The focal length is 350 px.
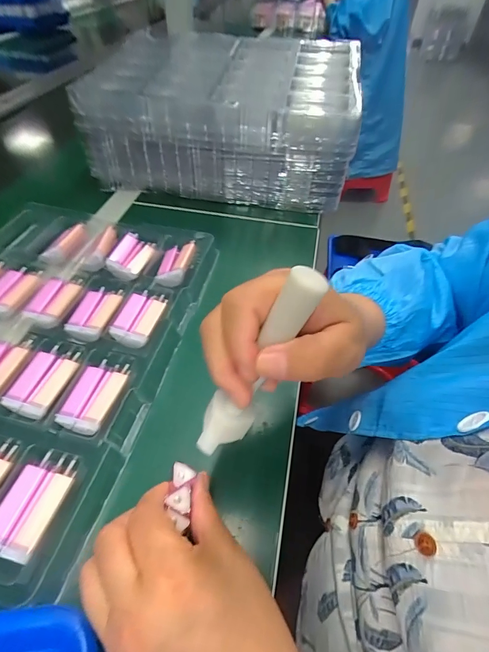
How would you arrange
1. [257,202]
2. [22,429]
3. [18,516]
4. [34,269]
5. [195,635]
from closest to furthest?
[195,635], [18,516], [22,429], [34,269], [257,202]

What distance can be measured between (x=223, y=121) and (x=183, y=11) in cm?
38.5

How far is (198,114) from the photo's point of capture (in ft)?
1.576

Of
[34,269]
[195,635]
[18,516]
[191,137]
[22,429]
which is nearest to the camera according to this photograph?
[195,635]

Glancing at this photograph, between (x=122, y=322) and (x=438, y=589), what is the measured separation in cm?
33.4

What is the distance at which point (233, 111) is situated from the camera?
0.463 metres

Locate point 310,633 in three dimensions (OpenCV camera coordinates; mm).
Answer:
(60, 280, 318)

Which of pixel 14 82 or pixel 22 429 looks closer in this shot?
pixel 22 429

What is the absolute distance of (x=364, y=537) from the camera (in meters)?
0.272

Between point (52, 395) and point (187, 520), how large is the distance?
183mm

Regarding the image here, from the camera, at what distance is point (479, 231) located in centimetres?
30.5

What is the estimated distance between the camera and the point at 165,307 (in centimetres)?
38.9

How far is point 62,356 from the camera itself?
343mm

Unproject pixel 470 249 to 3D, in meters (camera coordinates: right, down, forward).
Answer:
(0.197, -0.067, 0.304)

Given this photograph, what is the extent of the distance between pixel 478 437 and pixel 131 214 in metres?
0.559

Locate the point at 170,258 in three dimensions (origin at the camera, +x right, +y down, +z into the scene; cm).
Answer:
(-10.0, -9.1, 47.3)

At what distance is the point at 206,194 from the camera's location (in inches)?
22.64

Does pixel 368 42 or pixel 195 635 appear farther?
pixel 368 42

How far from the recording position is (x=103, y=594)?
17.9 centimetres

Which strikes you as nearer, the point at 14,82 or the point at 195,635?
the point at 195,635

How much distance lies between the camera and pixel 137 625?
0.162 meters

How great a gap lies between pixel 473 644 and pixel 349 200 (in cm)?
222.8

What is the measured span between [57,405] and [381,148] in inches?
88.08
